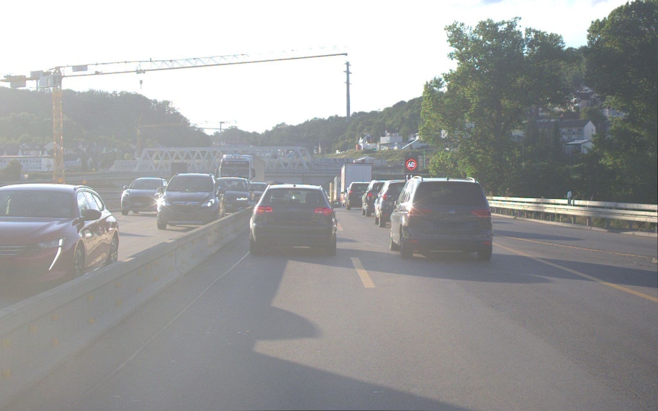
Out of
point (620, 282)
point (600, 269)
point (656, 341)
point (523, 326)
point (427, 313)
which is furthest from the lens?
point (600, 269)

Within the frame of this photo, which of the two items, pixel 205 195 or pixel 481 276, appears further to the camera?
pixel 205 195

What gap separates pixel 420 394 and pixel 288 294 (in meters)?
7.37

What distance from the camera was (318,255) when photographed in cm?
2292

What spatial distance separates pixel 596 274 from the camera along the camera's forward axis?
64.5 ft

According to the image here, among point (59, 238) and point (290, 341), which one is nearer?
point (290, 341)

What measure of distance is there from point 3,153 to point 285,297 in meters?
30.1

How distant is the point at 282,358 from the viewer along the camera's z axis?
10.0 m

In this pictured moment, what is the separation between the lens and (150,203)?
158ft

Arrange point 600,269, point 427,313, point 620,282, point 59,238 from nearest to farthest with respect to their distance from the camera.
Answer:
point 427,313 < point 59,238 < point 620,282 < point 600,269

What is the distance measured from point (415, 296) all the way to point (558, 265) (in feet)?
22.6

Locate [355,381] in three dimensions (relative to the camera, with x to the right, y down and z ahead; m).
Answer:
(0.22, 1.35, 8.87)

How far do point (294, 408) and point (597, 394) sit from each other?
229 centimetres

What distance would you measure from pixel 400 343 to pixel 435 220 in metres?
11.1

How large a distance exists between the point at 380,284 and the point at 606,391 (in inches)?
334

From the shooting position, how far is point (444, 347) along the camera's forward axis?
34.9 ft

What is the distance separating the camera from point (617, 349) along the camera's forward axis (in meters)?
10.7

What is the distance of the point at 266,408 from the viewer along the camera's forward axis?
785 centimetres

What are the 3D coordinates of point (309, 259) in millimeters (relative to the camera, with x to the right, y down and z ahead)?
(-318, 1086, 22002)

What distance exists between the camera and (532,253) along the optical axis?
25.1 m

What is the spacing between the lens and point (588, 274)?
19742 mm

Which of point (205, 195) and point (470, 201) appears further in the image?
point (205, 195)

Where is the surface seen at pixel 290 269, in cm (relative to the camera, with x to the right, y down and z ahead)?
(-60, 112, 1948)
